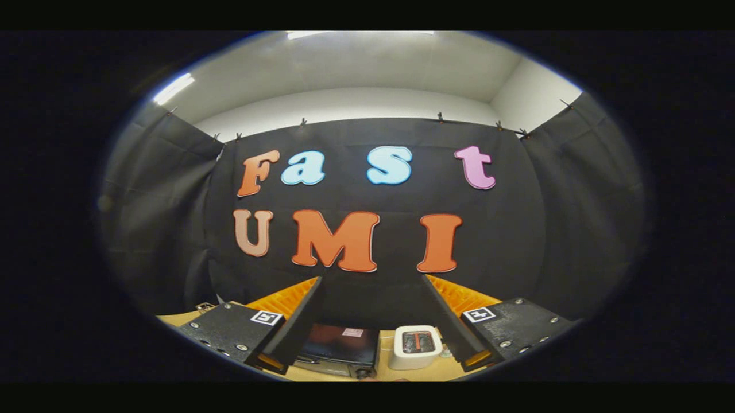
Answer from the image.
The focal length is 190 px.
Q1. Point to any black cloth booth wall, then give the depth in m.
A1. <517, 241>, 0.668 metres

Q2. is the point at <394, 238> nearer to camera compared to the point at <465, 133>
A2. Yes.

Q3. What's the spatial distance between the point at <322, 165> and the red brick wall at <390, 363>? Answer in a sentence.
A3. I can't find the red brick wall in this picture.

